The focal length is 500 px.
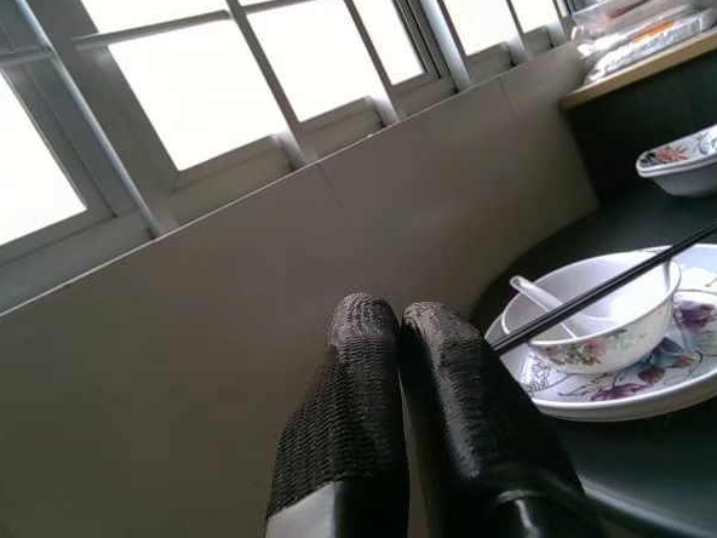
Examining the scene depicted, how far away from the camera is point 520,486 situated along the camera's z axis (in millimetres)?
62

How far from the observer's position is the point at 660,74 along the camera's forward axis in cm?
73.0

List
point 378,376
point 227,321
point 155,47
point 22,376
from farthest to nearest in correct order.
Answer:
point 155,47 → point 227,321 → point 22,376 → point 378,376

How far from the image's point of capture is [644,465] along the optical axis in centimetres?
27.4

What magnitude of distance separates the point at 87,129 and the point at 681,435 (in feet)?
1.736

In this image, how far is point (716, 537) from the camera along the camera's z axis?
8.84 inches

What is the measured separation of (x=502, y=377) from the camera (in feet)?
0.229

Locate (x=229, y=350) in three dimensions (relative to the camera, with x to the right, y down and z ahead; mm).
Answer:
(-112, 71, 425)

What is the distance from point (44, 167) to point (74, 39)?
122 mm

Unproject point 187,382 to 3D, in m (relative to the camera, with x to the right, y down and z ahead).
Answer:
(-0.139, 0.092, 0.400)

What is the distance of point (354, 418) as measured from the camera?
6.2cm

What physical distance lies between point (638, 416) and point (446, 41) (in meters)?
0.678

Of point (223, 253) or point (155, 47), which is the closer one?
point (223, 253)

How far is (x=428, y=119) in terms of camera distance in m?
0.631

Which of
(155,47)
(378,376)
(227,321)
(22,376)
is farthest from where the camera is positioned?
(155,47)

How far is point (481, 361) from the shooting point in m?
0.071

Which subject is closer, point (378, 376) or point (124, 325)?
point (378, 376)

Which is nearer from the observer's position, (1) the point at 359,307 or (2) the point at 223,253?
(1) the point at 359,307

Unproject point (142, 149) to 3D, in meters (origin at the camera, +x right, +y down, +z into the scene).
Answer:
(-0.213, -0.118, 0.482)

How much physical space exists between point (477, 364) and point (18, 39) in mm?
532

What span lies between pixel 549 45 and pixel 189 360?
95.2cm

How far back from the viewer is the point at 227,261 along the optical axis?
0.436 meters

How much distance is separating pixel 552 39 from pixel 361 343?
1111 mm
